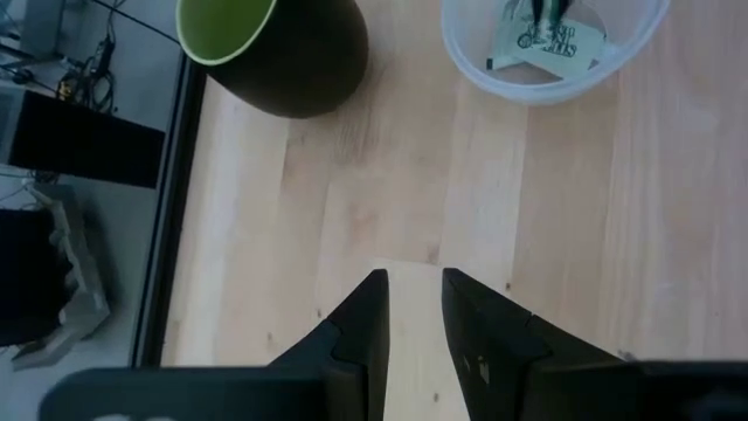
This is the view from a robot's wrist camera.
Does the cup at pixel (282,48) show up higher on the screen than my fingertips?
Yes.

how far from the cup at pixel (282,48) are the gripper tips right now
Approximately 6.4in.

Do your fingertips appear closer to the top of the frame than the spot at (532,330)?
Yes.

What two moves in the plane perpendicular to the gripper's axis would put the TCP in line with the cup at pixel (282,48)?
2.5in left; 2.8in up.

